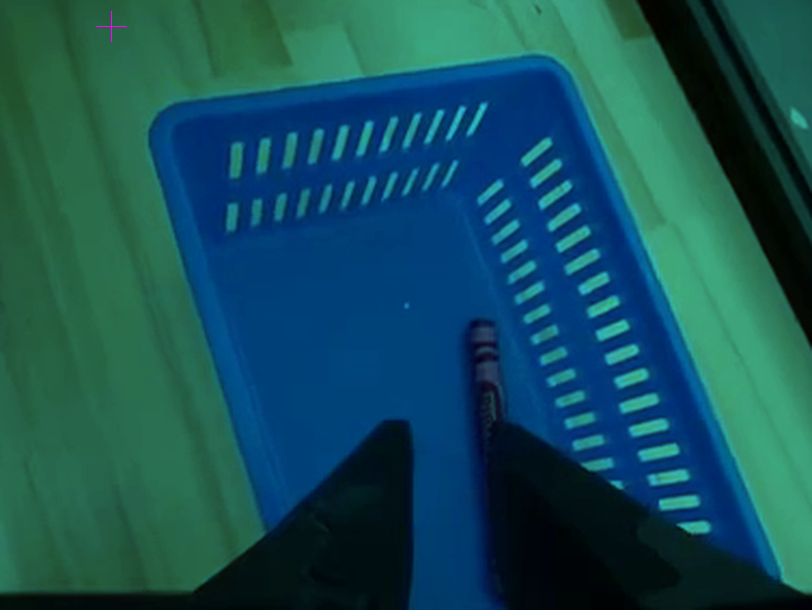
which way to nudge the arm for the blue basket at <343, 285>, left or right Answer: left
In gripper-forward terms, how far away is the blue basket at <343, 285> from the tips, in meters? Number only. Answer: 0.111
